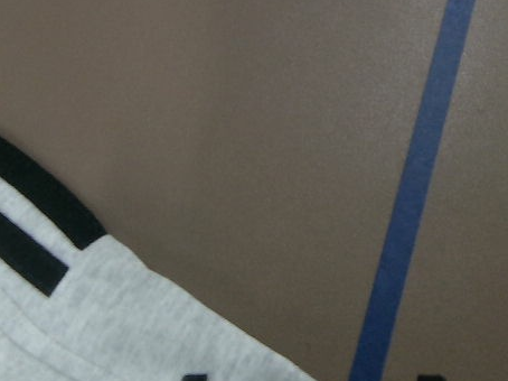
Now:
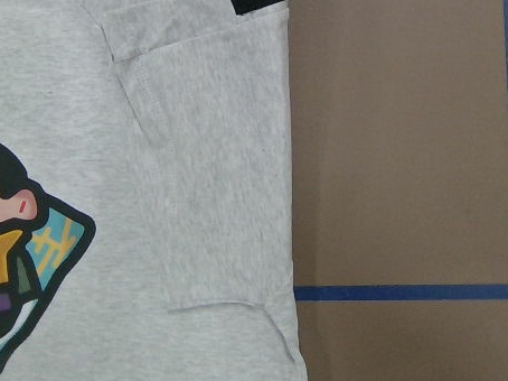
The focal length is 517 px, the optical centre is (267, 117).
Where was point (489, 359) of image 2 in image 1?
out of view
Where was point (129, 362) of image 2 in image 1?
out of view
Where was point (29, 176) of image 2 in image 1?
out of view
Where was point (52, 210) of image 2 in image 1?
out of view
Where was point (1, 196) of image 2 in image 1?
out of view
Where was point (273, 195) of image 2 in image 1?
out of view
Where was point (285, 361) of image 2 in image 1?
out of view
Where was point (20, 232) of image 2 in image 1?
out of view
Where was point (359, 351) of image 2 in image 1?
out of view
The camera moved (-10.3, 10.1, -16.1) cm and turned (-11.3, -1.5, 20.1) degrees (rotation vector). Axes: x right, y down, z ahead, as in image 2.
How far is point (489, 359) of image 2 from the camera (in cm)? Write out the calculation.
In image 1: out of view, so can't triangulate
Estimated depth ≈ 33.3 cm
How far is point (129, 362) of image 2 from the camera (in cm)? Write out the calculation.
In image 1: out of view, so can't triangulate
Estimated depth ≈ 35.4 cm
